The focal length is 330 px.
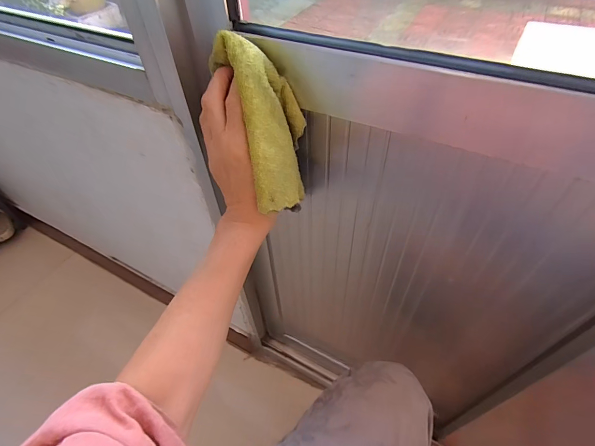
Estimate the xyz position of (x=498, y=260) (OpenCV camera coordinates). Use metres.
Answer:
(0.367, 0.068, 0.610)

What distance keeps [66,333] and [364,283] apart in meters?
1.269

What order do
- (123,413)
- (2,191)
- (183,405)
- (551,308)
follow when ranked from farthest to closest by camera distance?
(2,191), (551,308), (183,405), (123,413)

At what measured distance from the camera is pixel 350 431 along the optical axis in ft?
1.394

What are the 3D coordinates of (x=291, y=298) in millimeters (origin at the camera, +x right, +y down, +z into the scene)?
(-16, 203, 899)

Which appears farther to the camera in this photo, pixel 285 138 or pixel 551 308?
pixel 551 308

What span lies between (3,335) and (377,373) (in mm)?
1358

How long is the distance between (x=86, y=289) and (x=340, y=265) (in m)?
1.161

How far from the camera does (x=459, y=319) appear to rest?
75.1 centimetres

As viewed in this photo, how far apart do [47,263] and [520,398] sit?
1.571 m

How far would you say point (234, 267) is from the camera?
334 millimetres

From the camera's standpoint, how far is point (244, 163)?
32.3 centimetres

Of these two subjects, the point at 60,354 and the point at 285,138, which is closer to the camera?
the point at 285,138

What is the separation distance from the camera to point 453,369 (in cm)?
76.4

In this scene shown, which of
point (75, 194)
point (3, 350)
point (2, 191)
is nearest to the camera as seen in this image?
point (75, 194)

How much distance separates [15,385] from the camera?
4.006 ft

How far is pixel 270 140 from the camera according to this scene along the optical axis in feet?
1.051

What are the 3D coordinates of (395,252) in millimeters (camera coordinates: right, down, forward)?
(203, 60, 687)

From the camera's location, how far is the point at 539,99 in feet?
1.631

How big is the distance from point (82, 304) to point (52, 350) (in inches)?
7.69

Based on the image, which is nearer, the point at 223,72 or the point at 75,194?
the point at 223,72

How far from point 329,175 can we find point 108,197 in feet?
2.099

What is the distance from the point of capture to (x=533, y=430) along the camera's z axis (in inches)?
30.08
